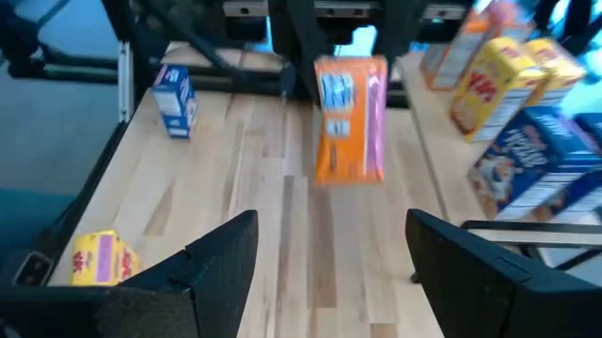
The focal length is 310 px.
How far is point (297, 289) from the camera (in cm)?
44.7
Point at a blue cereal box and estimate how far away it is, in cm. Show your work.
Position in the image: (540, 155)
Edge pixels: (503, 129), (550, 196)
Apparent size = √((550 - 503)² + (196 - 129)²) = 82 px
Physical size ≈ 8.7 cm
Depth = focal length · physical size / apparent size = 310 · 8.7 / 82 = 32.9 cm
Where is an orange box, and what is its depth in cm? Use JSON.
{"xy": [448, 56], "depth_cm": 47.6}
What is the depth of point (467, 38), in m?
0.448
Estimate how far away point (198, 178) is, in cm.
54.8
